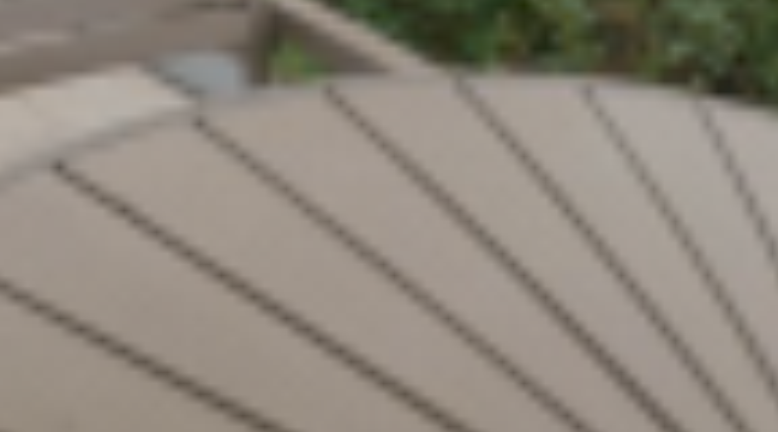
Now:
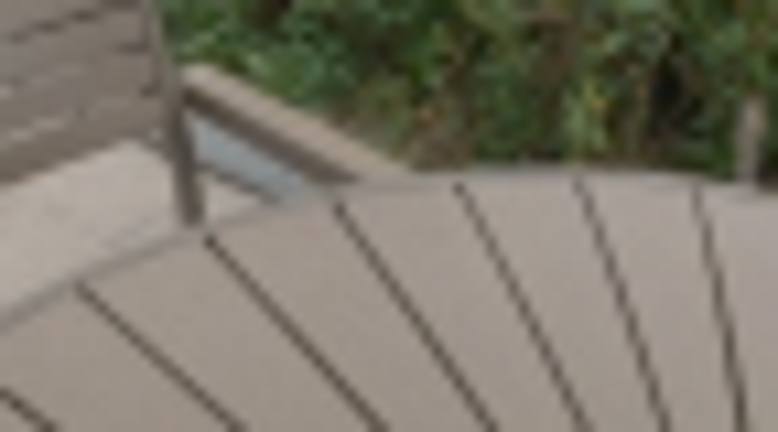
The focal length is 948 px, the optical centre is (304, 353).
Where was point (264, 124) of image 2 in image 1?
[352, 49]
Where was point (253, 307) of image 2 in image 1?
[382, 157]
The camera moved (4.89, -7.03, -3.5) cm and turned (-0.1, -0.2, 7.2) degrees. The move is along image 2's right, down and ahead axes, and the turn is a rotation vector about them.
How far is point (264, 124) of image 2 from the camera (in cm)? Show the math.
In image 1: (352, 49)
Lens distortion: too large to triangulate
Estimated depth ~ 86.3 cm
